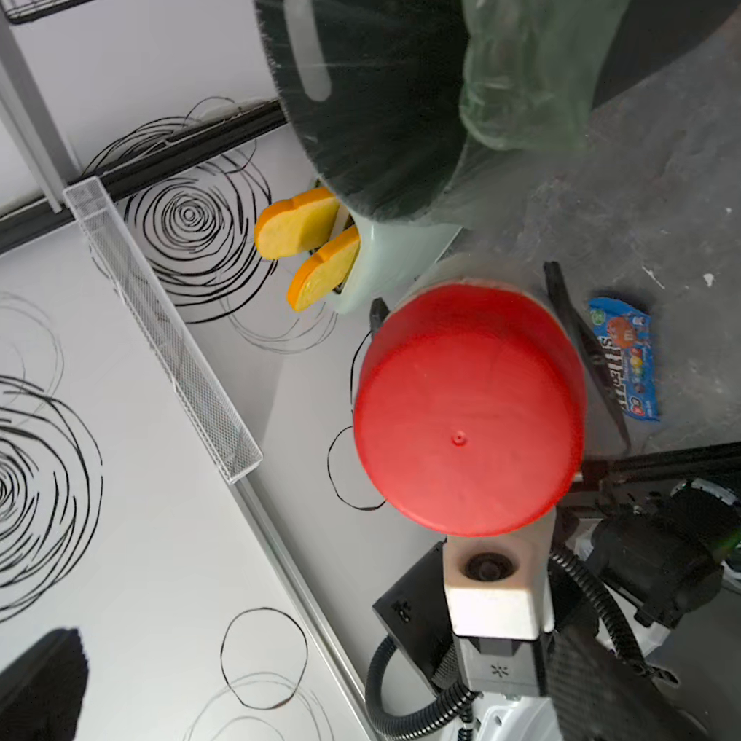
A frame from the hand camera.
the red lid est. width = 2 inches
the red lid distance from viewpoint = 5 inches
